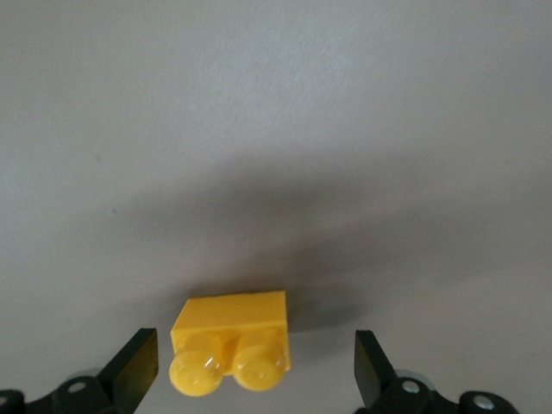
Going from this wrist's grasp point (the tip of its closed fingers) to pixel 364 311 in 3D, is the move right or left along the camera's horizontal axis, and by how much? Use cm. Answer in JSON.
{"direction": "right", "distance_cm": 6.6}

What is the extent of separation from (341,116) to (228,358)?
14.5cm

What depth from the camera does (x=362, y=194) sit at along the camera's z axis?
19.8 centimetres

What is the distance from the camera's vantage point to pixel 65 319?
0.697 ft

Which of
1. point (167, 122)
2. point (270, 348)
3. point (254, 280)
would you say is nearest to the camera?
point (270, 348)

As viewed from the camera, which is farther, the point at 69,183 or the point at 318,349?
the point at 318,349

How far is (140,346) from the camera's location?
5.20 inches

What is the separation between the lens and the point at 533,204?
0.201m

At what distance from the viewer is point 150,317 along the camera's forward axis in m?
0.213

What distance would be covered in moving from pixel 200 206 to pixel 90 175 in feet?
0.217

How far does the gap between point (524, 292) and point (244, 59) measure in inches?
8.85

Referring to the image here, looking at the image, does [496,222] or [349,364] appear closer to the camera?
[496,222]

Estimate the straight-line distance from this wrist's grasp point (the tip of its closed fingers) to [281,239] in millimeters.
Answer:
61

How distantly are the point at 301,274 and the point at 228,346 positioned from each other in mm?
61

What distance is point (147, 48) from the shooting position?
0.179 meters

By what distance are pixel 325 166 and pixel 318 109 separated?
0.033m

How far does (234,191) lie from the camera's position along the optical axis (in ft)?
0.645

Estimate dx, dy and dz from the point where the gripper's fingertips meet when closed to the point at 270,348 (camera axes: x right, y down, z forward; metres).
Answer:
(0.006, 0.007, 0.002)

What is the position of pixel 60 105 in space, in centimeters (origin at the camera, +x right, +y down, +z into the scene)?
(-12.1, -5.9, 18.5)

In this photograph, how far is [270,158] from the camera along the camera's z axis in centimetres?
19.3

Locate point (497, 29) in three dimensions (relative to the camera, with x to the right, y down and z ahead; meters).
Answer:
(0.118, -0.098, 0.180)

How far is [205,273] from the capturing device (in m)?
0.207

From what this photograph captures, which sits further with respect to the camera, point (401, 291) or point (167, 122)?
point (401, 291)

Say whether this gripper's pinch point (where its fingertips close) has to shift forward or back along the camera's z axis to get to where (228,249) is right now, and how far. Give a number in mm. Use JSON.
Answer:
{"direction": "forward", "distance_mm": 40}

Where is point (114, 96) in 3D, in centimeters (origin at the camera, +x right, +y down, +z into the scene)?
(-9.1, -6.4, 18.4)

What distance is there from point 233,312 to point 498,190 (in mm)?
173

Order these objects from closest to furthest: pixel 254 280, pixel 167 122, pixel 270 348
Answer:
pixel 270 348, pixel 167 122, pixel 254 280
